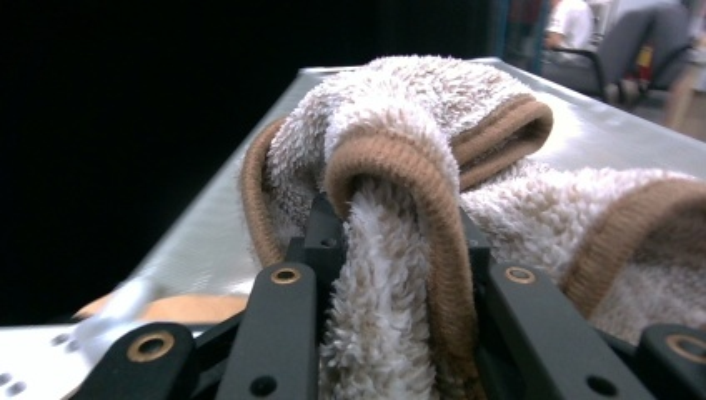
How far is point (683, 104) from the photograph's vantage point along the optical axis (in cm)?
125.0

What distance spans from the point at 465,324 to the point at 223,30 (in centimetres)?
118.1

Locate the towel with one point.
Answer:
(392,275)

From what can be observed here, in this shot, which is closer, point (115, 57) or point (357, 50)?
point (115, 57)

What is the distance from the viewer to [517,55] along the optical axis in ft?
5.69

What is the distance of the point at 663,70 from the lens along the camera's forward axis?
9.123 ft

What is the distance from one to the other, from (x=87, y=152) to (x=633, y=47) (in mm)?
3372

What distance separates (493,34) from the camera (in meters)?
1.33

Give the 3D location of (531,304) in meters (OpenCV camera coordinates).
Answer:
(0.031, 0.018, 0.062)

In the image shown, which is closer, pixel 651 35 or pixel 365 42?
pixel 365 42

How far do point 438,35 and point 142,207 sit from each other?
3.912 ft

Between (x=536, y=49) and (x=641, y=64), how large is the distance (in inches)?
64.74

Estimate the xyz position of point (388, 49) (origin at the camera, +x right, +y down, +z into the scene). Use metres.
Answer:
(0.151, -0.623, 1.496)

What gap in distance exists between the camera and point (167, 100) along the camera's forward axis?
0.96 meters

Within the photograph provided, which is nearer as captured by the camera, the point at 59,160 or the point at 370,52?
the point at 59,160

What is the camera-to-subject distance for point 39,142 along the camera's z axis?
77.6 centimetres

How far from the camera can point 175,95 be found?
97.4 cm

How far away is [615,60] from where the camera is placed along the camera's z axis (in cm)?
268.2
